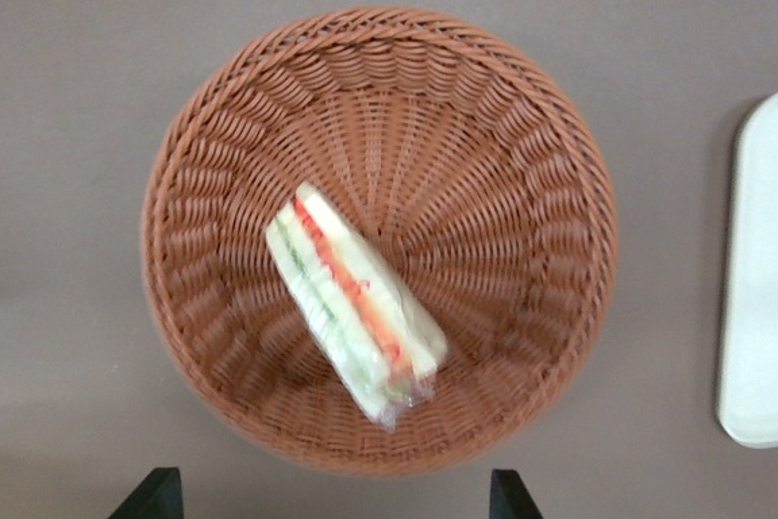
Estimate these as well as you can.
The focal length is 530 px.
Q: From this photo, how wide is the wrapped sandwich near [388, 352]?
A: 5.7 cm.
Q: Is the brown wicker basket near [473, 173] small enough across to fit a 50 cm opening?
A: Yes.
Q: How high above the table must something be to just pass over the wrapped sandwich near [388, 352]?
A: 12.7 cm.
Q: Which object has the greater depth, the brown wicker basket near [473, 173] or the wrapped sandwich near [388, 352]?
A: The brown wicker basket.
